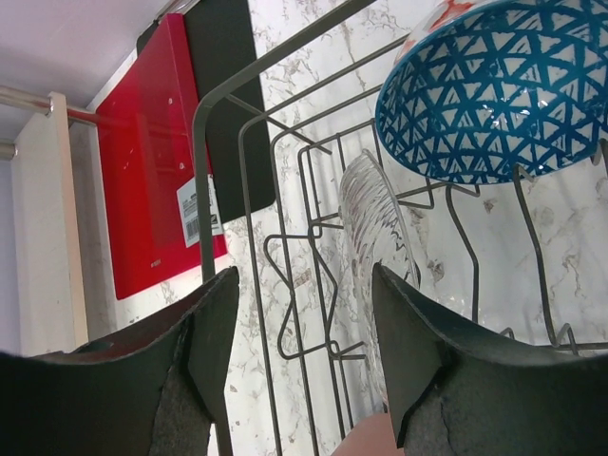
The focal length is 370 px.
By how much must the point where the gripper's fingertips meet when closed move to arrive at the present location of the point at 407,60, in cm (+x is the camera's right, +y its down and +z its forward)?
(4.3, -9.0, 0.6)

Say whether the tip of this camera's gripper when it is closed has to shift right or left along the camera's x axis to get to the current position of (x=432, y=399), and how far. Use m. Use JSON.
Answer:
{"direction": "right", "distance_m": 0.028}

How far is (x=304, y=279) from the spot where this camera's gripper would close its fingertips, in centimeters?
19.0

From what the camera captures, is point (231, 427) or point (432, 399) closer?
point (432, 399)

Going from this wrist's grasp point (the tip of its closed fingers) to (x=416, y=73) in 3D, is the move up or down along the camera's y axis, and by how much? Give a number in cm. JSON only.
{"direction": "up", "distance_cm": 10.3}

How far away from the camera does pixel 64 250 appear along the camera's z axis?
49.6 centimetres

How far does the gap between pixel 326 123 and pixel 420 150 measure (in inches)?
5.20

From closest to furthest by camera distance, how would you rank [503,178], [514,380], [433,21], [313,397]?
1. [514,380]
2. [433,21]
3. [503,178]
4. [313,397]

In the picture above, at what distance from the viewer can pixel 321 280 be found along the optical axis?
32.6cm

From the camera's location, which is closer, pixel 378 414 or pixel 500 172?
pixel 500 172

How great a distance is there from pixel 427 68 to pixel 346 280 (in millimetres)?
174

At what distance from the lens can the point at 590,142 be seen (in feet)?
0.609

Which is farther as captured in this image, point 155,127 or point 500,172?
point 155,127

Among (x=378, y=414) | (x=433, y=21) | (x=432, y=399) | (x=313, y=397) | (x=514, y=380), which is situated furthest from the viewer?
(x=313, y=397)

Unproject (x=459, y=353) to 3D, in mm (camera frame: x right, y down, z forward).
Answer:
(26, 22, 65)

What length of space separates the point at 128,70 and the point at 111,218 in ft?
0.709

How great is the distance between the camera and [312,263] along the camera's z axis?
33.3cm

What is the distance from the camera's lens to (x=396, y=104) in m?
0.197

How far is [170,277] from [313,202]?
0.228 m

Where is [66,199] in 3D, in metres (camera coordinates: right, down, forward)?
(-0.335, -0.042, 0.508)

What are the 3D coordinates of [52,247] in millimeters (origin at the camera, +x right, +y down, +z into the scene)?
(-362, 26, 520)

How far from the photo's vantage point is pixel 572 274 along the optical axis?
220mm

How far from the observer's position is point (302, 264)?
0.339 meters

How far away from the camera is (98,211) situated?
579 mm

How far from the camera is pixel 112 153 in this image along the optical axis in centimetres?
55.8

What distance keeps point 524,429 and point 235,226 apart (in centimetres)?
36.1

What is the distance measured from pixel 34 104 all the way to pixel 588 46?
64.4 cm
